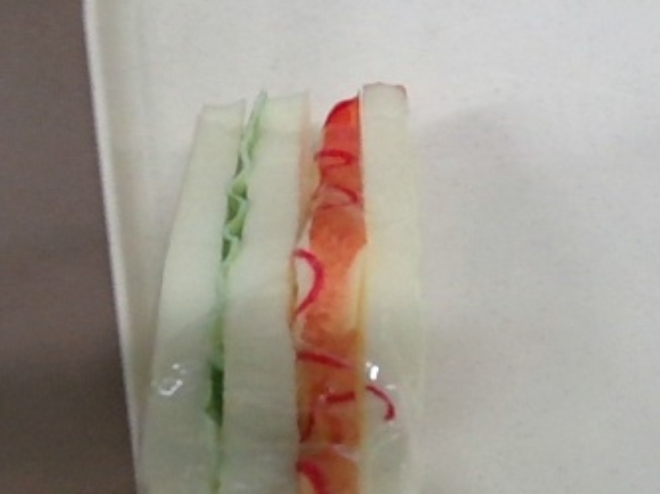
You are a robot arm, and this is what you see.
Prompt: what is distance of the sandwich at pixel x=286, y=383 to the camera
(in millimetres) Roughly is fine.
Response: 125 mm.

Prompt: depth of pixel x=385, y=481
(in millimetres) Roughly is fine.
Response: 122 mm.

Prompt: nearer the camera? pixel x=377, y=120 or pixel x=312, y=16
Response: Pixel x=377, y=120.

Prompt: Judge whether pixel x=555, y=493 lies more than 500 mm away from the camera.
Response: No.

Prompt: Tell me the distance from the viewpoint to pixel x=104, y=340. (in millimetres) Roughly is fine.
Response: 231 mm.

Prompt: camera to pixel x=111, y=330 distance pls
(in millimetres) Roughly is fine.
Response: 231 mm.

Prompt: How far is pixel x=385, y=481 to the sandwich at pixel x=286, y=383, in millimetres? Roughly is fine.
Response: 22 mm.

Prompt: Let me know the depth of pixel x=551, y=171. (in millimetres) Roughly is fine.
Response: 215 mm.

